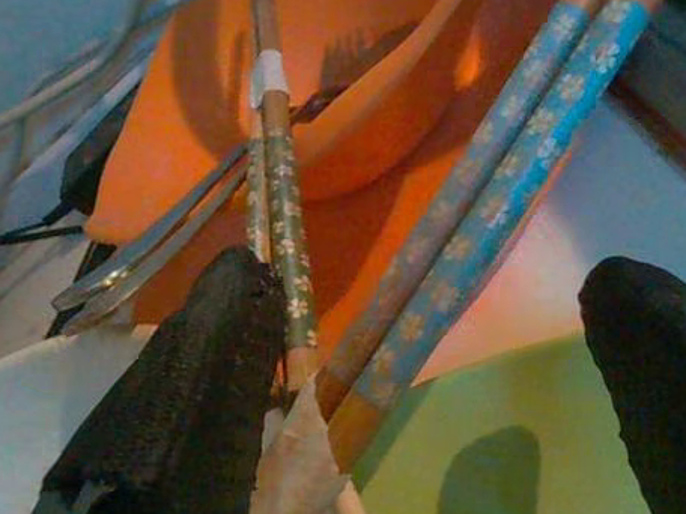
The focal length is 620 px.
Looking through the camera, the point at (51, 108) is about 15.7 inches away.
Measured point to point, the point at (406, 69) and the blue patterned chopsticks at (500, 200) are 2.5 inches apart.
Relative to the camera, the blue patterned chopsticks at (500, 200) sits at a depth of 3.6 inches.
The distance between the lens and the point at (294, 513) is 3.6 inches.
